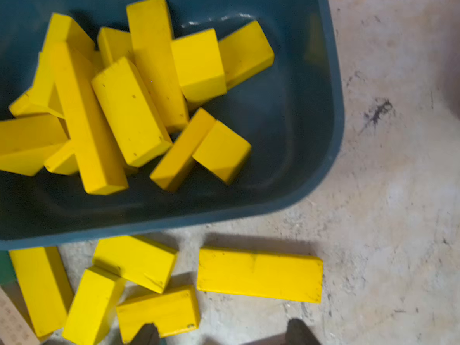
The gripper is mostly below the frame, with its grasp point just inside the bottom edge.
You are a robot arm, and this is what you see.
the dark teal plastic bin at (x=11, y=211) along-axis offset from the jaw tips (centimeters) = 9.8
the short yellow wooden brick at (x=91, y=314) separation from fingertips (centimeters) = 13.7
end effector tip to the yellow block at (x=234, y=271) distance (centimeters) = 9.8
the dark teal plastic bin lateral offset from jaws (centimeters) = left by 15.0
